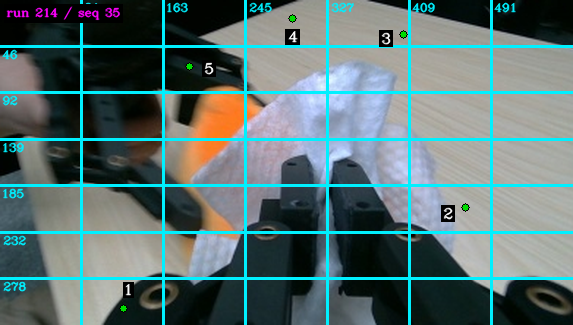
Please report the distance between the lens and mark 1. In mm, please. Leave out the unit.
52

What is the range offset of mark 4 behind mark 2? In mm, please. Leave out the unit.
329

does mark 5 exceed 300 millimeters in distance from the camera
No

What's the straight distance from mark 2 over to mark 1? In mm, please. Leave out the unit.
253

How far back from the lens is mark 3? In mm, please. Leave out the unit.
477

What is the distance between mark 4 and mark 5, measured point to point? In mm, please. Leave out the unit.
446

